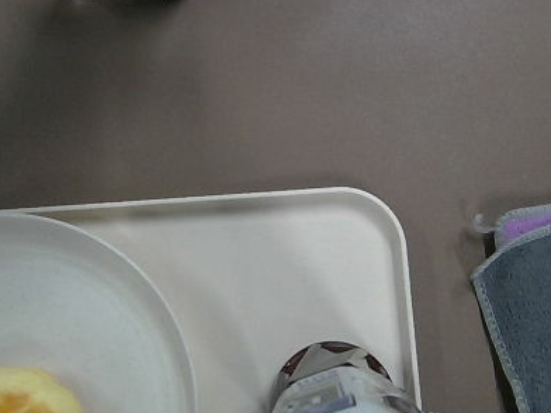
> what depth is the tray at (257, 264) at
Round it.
Around 14 inches
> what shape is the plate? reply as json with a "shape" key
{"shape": "round"}
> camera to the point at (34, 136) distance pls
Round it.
Around 14 inches
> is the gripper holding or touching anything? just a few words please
nothing that i can see
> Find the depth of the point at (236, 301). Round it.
Around 14 inches
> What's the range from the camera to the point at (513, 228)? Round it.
Around 14 inches
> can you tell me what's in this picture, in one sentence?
a white tray sits on a brownish-grey surface with a pale plate holding something yellow, a clear and dark shiny object near the bottom edge, and some grey and purple cloths off to the right.
